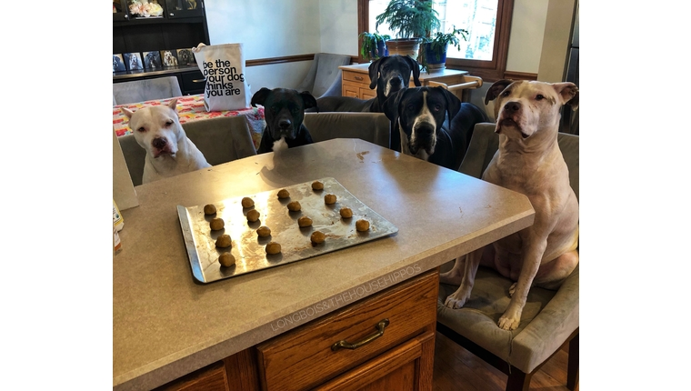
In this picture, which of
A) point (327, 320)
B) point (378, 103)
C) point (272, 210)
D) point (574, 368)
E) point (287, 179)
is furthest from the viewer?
point (378, 103)

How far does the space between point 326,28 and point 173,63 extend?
2.07 meters

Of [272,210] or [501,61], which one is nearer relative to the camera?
[272,210]

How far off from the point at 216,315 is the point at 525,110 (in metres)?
1.00

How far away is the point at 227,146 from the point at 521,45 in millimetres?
2533

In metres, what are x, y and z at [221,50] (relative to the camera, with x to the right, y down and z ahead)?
(-0.87, -1.01, 2.78)

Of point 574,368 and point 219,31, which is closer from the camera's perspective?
point 574,368

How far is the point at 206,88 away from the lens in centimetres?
301

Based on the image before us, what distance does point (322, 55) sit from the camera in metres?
5.50

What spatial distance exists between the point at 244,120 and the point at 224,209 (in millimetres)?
1050

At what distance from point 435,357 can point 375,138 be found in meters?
1.08

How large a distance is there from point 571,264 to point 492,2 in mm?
2801

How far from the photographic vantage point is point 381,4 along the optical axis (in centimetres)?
451

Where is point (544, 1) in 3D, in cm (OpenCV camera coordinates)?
(147, -144, 295)

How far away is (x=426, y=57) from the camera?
3.45 meters

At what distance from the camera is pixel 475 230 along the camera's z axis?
0.90 m

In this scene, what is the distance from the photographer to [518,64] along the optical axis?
3250mm

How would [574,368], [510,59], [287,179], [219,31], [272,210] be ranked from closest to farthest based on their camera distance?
[272,210] < [287,179] < [574,368] < [510,59] < [219,31]

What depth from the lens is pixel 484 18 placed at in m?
3.49

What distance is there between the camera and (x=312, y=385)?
80 centimetres

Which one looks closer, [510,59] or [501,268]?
[501,268]

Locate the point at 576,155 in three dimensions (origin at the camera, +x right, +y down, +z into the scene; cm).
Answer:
(83, -15, 143)

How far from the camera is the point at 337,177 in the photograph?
1.24m
